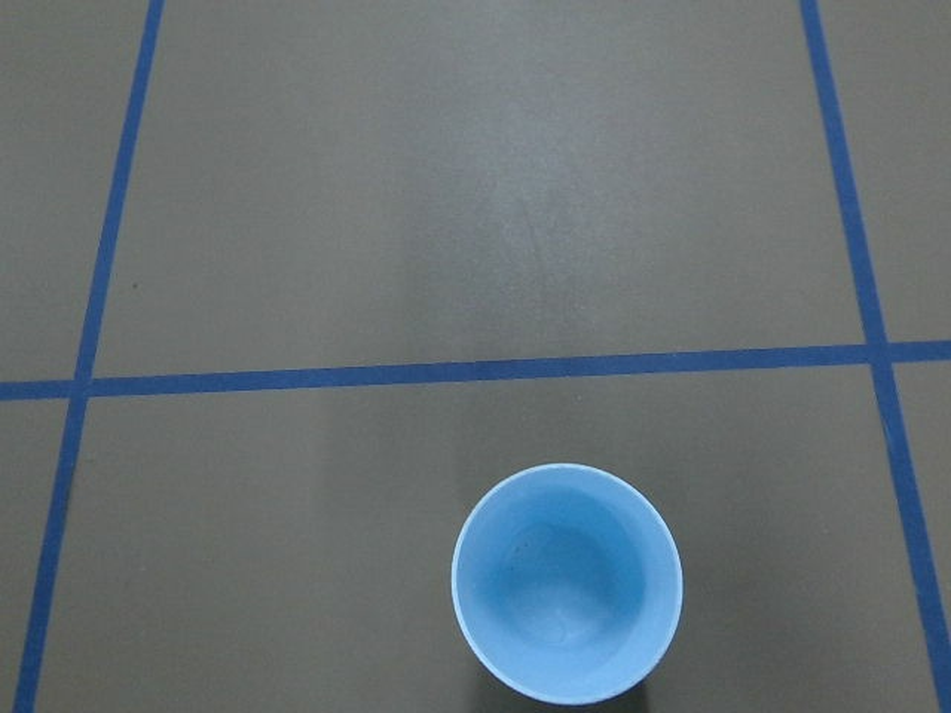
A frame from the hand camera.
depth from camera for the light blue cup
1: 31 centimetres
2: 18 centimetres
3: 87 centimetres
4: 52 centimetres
1: 31 centimetres
